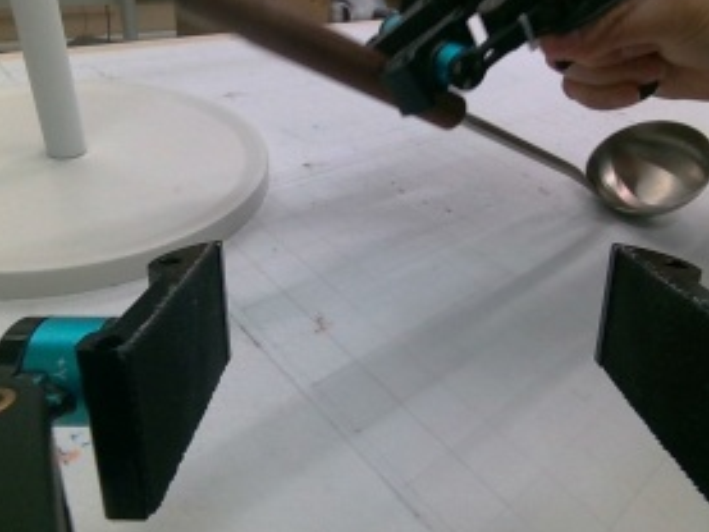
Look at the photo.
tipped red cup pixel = Not in this picture
the point at [618, 34] depth estimate (cm) = 22.4
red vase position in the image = Not found
sensor-to-shiny bowl distance (cm) = 31.8
